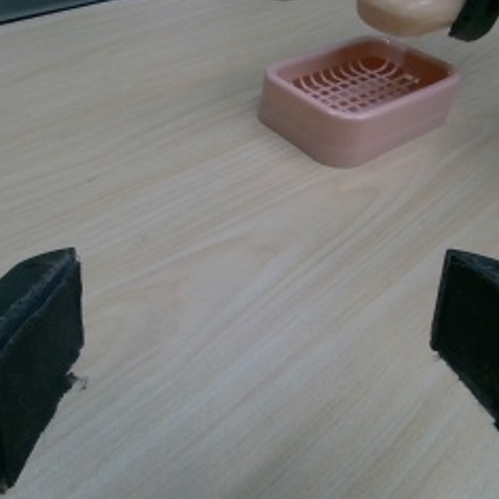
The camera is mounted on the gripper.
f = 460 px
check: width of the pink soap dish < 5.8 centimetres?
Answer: No
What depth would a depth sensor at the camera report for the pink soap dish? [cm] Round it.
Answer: 32 centimetres
